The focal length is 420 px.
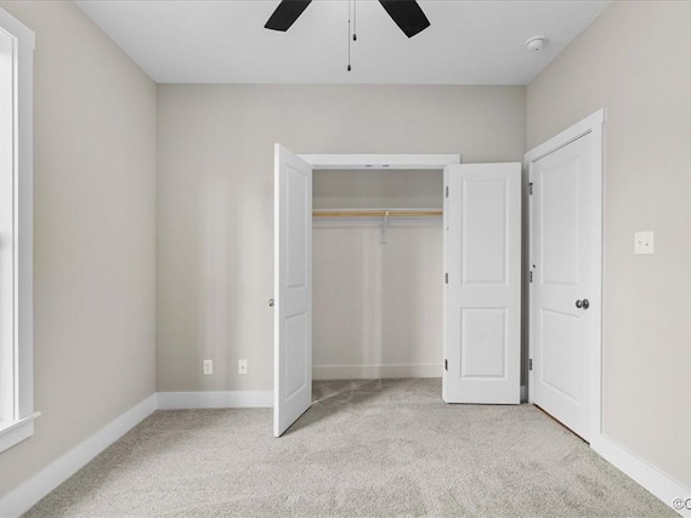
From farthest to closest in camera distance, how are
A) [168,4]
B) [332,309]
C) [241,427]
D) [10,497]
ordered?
[332,309] > [241,427] > [168,4] > [10,497]

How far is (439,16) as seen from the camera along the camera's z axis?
2.46m

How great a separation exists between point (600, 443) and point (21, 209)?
10.7 ft

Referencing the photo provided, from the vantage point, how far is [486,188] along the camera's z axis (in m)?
3.32

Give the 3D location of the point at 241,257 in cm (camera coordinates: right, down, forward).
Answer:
(-84, -1, 344)

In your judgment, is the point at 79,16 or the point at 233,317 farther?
the point at 233,317

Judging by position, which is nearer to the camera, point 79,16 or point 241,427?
point 79,16

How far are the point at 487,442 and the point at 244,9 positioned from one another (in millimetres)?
2977

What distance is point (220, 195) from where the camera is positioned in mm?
3444

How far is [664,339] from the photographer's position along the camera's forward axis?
77.4 inches

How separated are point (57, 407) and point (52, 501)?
438 millimetres

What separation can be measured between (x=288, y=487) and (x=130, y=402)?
149 cm

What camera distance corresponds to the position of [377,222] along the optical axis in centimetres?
415

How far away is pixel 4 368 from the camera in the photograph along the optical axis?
6.33 feet

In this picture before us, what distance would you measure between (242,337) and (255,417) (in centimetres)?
63

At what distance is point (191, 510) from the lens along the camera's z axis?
1970mm

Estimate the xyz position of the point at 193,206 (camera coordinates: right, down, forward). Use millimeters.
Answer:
(-1216, -419, 3437)

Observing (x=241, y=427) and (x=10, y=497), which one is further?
(x=241, y=427)

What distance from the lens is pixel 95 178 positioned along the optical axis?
2.59 metres

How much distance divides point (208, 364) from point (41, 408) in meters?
1.37

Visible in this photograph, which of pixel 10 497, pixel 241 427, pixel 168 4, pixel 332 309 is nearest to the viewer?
pixel 10 497

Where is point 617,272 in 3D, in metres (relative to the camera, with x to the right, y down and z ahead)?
(1.52, 0.07, 2.31)

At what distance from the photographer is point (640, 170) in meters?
2.14
